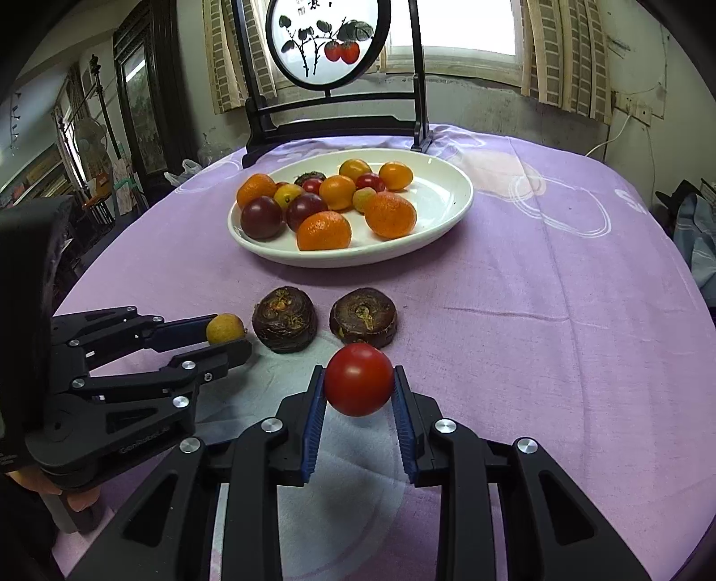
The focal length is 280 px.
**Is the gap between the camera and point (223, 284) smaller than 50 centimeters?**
yep

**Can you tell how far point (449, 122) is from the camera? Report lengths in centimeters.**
84.3 centimeters

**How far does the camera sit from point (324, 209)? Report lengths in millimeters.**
235 millimeters

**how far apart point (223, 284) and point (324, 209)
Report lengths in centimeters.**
11.4 centimeters

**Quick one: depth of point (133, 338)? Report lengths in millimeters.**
129 millimeters

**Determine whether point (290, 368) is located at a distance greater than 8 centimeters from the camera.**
yep

